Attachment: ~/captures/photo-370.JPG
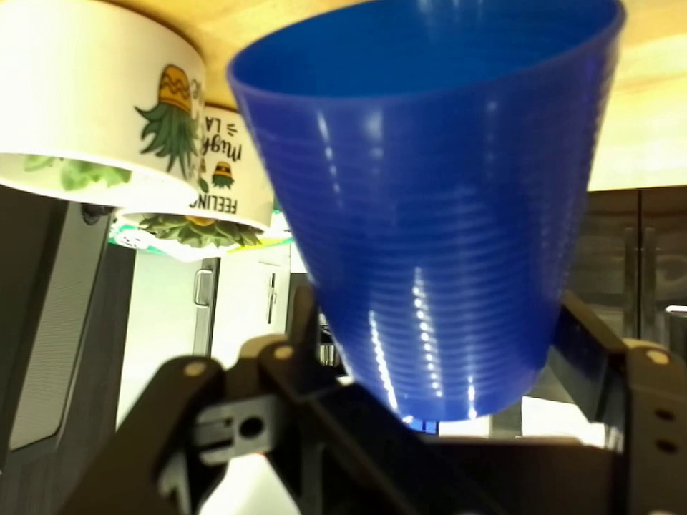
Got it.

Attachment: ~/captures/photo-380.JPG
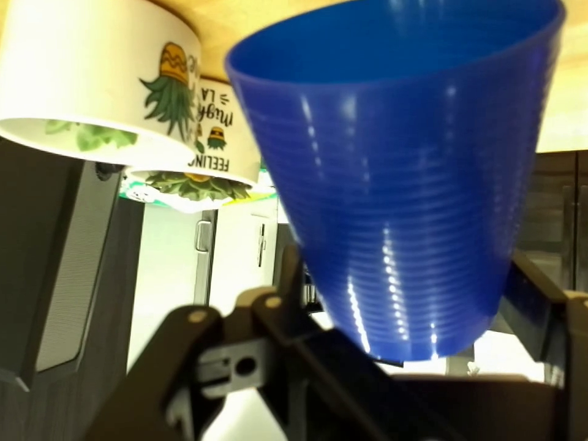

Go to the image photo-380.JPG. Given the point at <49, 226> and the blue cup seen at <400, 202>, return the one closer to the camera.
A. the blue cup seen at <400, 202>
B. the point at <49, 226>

A

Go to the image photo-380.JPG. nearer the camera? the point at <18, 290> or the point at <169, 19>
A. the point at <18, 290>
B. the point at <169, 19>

B

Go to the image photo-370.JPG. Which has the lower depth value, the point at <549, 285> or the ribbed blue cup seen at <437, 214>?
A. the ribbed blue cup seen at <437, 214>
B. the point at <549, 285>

A

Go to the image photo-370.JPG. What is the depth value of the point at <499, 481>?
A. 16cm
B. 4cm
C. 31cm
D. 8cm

D

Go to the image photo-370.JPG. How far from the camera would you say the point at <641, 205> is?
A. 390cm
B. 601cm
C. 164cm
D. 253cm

D

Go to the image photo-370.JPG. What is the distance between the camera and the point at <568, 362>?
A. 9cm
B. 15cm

B

